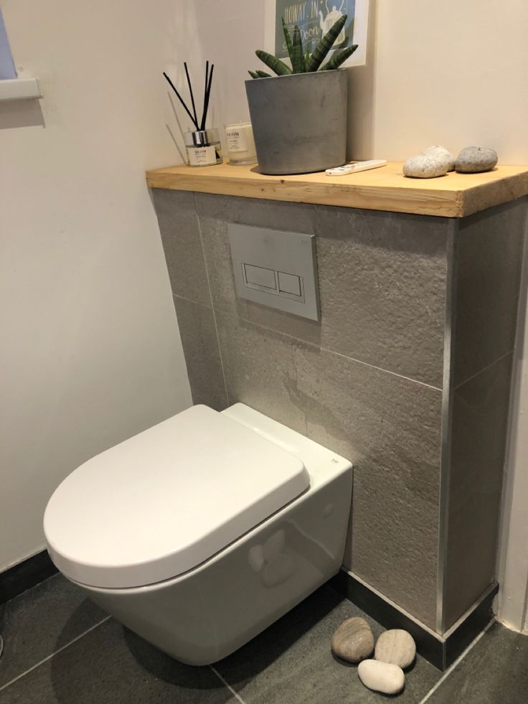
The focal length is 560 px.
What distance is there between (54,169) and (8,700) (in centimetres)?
104

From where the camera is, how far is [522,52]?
727mm

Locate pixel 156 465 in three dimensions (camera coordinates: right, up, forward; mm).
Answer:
(-191, -202, 991)

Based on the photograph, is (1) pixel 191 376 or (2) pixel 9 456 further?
(1) pixel 191 376

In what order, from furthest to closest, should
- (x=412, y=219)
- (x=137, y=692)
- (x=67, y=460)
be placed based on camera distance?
(x=67, y=460) > (x=137, y=692) > (x=412, y=219)

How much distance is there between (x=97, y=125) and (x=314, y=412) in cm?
74

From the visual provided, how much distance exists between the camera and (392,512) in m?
0.98

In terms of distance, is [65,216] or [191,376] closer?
[65,216]

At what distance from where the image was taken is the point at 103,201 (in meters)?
1.20

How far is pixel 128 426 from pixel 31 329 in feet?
1.16

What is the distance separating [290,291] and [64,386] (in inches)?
23.0

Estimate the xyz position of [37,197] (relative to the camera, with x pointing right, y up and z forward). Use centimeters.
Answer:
(-45, 31, 111)

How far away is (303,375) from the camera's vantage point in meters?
1.05

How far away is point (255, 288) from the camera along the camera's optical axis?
3.53ft

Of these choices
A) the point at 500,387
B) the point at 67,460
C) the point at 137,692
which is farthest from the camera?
the point at 67,460

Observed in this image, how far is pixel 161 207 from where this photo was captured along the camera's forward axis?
1.27m

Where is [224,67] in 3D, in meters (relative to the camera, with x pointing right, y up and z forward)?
(-0.09, 0.61, 1.20)

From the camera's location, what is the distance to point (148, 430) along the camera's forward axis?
43.9 inches

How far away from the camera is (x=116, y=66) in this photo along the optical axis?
45.1 inches

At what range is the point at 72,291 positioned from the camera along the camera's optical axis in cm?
121

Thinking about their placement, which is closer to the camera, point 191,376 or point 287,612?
point 287,612

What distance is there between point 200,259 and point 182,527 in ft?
1.98

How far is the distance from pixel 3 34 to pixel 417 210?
820 mm
